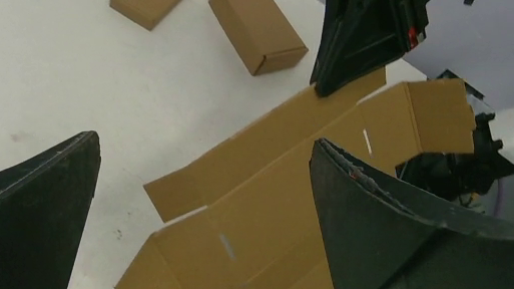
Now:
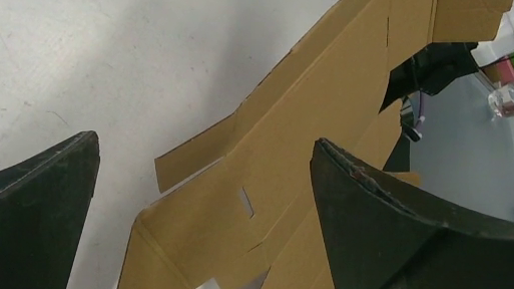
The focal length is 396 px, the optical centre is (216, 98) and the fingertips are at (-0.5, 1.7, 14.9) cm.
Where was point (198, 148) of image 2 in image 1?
[179, 188]
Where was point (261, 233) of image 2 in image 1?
[243, 276]
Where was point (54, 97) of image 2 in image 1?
[140, 167]
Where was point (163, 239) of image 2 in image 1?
[168, 256]
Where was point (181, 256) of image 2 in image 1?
[181, 273]
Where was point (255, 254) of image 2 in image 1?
out of view
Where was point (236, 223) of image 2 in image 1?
[221, 260]
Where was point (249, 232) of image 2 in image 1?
[232, 271]
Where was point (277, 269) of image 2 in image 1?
out of view
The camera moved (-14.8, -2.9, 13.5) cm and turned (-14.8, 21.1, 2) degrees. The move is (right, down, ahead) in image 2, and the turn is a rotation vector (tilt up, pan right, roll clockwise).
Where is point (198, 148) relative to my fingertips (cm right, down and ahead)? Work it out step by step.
Same point in image 1: (179, 188)
Lens distortion: small
With the camera's turn undone = (179, 188) rotated by (14.8, -21.1, -2) degrees = (23, 91)
Shift in x = 23 - 198 = -175 px
Pixels from centre = 23 - 216 = -193 px
Depth = (focal length × move right - pixels from centre × move ahead) / shift = (396 × (-14.8) - (-193) × 13.5) / (-175) = (-5860.8 - (-2605.5)) / (-175) = -3255.3 / (-175) = 18.6 cm
Right of the camera = (x - centre x) × depth / focal length = (198 - 216) × 18.6 / 396 = -0.8 cm
Down from the camera = (y - centre y) × depth / focal length = (148 - 98) × 18.6 / 396 = 2.3 cm
From the fingertips = (right, down, depth) - fingertips = (-0.8, 2.3, 18.6) - (-0.5, 1.7, 14.9) = (-0.3, 0.6, 3.7) cm
Between the fingers? no
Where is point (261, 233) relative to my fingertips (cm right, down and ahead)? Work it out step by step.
Same point in image 1: (243, 276)
Lens distortion: small
With the camera's turn undone = (243, 276) rotated by (14.8, -21.1, -2) degrees = (101, 169)
Shift in x = 101 - 261 = -160 px
Pixels from centre = 101 - 216 = -115 px
Depth = (focal length × move right - pixels from centre × move ahead) / shift = (396 × (-14.8) - (-115) × 13.5) / (-160) = (-5860.8 - (-1552.5)) / (-160) = -4308.3 / (-160) = 26.9 cm
Right of the camera = (x - centre x) × depth / focal length = (261 - 216) × 26.9 / 396 = 3.1 cm
Down from the camera = (y - centre y) × depth / focal length = (233 - 98) × 26.9 / 396 = 9.2 cm
From the fingertips = (right, down, depth) - fingertips = (3.1, 9.2, 26.9) - (-0.5, 1.7, 14.9) = (3.6, 7.5, 12.0) cm
Between the fingers? no
